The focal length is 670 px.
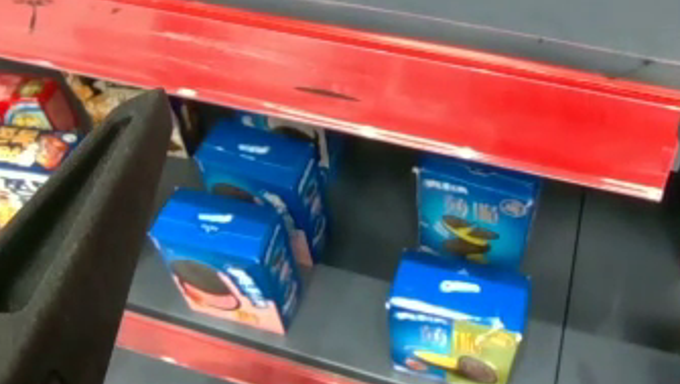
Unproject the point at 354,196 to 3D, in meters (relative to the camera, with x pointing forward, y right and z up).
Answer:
(0.695, 0.016, -0.003)

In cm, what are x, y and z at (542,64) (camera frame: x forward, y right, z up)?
(22.4, 7.1, 4.5)

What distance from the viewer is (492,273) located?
48.5 cm

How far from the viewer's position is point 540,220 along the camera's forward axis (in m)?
0.666

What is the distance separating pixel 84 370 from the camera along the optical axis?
89 mm

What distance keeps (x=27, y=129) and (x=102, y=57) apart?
0.343 m

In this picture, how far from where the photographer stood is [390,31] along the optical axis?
24.3cm

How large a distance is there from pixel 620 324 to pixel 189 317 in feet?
1.296

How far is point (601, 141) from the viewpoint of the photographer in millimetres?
227

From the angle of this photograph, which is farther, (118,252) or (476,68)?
(476,68)

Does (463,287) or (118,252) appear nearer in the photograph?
(118,252)

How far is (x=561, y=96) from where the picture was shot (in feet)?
0.731

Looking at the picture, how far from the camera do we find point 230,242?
0.525 metres

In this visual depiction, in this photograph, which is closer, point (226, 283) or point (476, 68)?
point (476, 68)

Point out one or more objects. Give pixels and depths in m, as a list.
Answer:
- blue boxes [459,307]: 0.474 m

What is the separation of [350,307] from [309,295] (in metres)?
0.041

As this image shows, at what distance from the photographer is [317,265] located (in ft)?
2.147

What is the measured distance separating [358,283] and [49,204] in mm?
558
